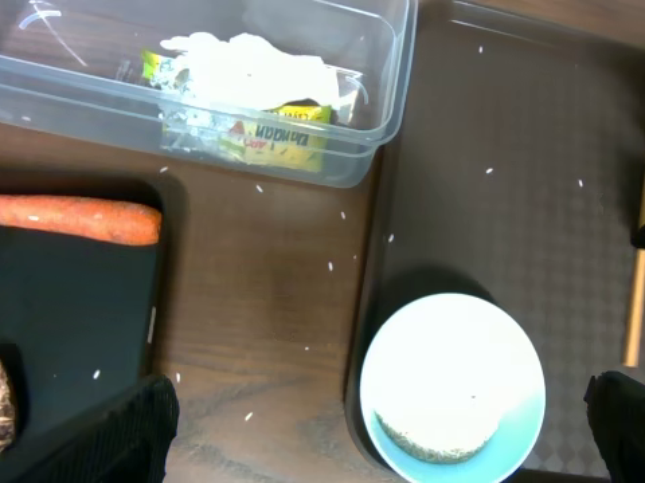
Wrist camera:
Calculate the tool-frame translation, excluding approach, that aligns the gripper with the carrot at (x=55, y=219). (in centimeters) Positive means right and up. (-21.6, -4.0)
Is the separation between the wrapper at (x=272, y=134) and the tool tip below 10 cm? no
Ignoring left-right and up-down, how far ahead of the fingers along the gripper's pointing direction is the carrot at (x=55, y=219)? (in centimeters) 19.0
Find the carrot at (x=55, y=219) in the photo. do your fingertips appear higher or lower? lower
